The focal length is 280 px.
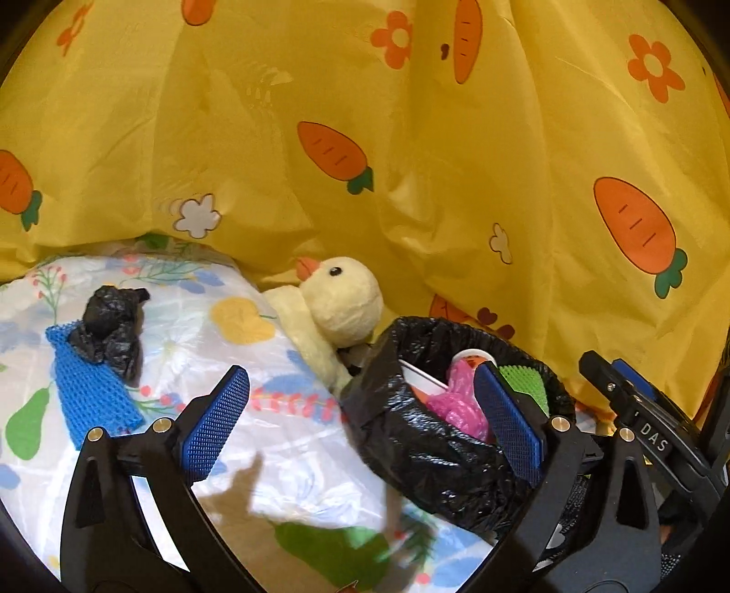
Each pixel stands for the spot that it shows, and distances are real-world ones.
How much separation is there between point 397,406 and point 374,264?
0.364m

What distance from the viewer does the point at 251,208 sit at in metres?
0.377

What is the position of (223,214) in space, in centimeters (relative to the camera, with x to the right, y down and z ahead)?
(-18.5, -10.2, 33.1)

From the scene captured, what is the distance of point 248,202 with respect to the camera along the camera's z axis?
0.367m

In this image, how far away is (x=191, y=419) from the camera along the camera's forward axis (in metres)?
0.069

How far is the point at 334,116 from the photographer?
35.7 cm

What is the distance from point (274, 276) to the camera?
50.6cm

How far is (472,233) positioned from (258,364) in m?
0.356

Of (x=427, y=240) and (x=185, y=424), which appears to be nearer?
(x=185, y=424)

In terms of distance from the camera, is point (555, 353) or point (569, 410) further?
point (555, 353)

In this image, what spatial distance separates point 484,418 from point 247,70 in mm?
505

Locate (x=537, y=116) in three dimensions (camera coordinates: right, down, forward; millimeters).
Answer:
(199, -196, 220)

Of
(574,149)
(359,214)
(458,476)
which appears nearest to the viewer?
(458,476)

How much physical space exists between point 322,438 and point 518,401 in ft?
0.619

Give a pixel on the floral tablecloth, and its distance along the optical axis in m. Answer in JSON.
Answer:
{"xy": [273, 447], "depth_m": 0.194}

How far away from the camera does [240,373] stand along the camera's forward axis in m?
0.101

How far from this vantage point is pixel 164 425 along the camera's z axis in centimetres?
6.2

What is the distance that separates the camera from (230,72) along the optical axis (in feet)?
0.808
